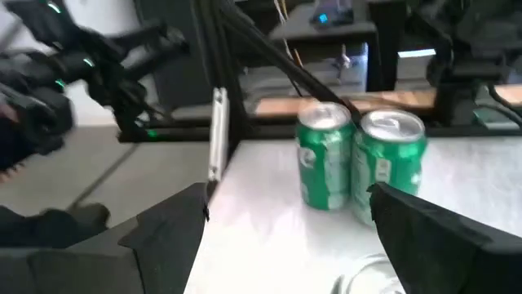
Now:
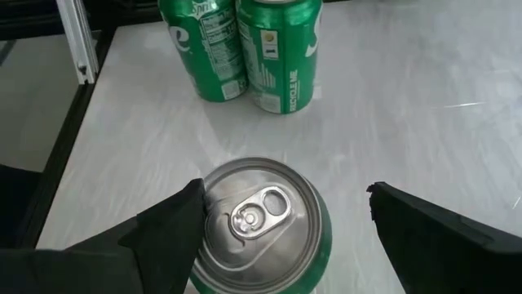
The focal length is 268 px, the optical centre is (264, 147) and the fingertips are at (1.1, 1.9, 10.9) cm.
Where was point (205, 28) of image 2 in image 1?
[329, 152]
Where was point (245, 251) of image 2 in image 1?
out of view
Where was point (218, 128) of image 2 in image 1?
[321, 233]
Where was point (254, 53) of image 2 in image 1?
[367, 175]
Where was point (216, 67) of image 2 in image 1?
[329, 181]
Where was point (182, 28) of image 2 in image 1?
[310, 150]
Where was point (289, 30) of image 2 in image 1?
[400, 161]
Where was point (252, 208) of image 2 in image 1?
out of view
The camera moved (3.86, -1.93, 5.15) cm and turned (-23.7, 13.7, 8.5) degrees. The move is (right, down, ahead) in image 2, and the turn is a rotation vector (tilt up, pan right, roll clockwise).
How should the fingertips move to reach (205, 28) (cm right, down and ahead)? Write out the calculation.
Same point in image 1: (329, 152)
Lens distortion: small
With the camera's turn undone = (329, 152) rotated by (23.7, -13.7, -8.5) degrees = (257, 31)
Shift in x = 257 - 205 = 52 px
Pixels from centre = 257 - 264 = -7 px
Depth = (focal length × move right - pixels from centre × move ahead) / shift = (268 × 3.86 - (-7) × 5.15) / 52 = (1034.48 - (-36.05)) / 52 = 1070.53 / 52 = 20.6 cm
Right of the camera = (x - centre x) × depth / focal length = (205 - 264) × 20.6 / 268 = -4.5 cm
Down from the camera = (y - centre y) × depth / focal length = (28 - 147) × 20.6 / 268 = -9.1 cm
From the fingertips = (right, down, depth) - fingertips = (-4.5, -9.1, 20.6) - (1.1, 1.9, 10.9) = (-5.6, -11.0, 9.7) cm
Between the fingers? no
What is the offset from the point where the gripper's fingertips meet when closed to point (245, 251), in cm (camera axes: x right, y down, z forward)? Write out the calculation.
Same point in image 1: out of view, so can't triangulate
Estimated depth ≈ 9.1 cm
Right of the camera = (x - centre x) × depth / focal length = (245 - 264) × 9.1 / 268 = -0.6 cm
Down from the camera = (y - centre y) × depth / focal length = (251 - 147) × 9.1 / 268 = 3.5 cm
From the fingertips = (right, down, depth) - fingertips = (-0.6, 3.5, 9.1) - (1.1, 1.9, 10.9) = (-1.7, 1.6, -1.8) cm
Between the fingers? yes
